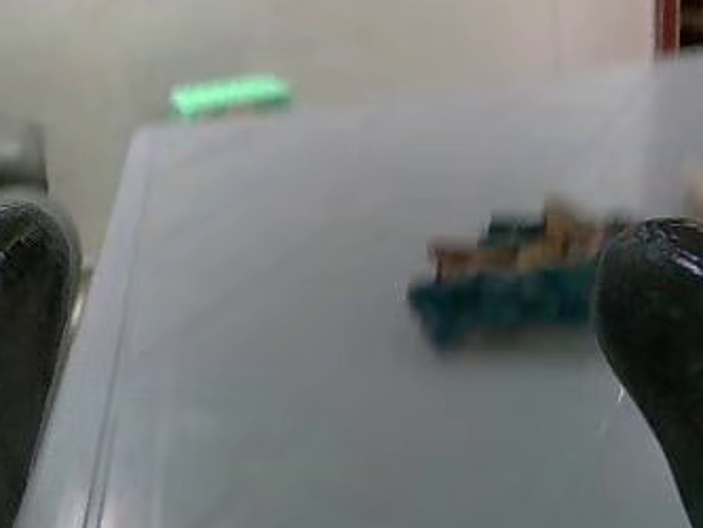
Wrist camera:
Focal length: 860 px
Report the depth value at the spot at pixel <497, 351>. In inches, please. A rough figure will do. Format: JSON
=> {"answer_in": 15}
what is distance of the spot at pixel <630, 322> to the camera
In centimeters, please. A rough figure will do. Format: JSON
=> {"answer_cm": 10}
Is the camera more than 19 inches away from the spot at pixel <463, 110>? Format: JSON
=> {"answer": true}
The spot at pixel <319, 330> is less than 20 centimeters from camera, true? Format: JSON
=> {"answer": false}
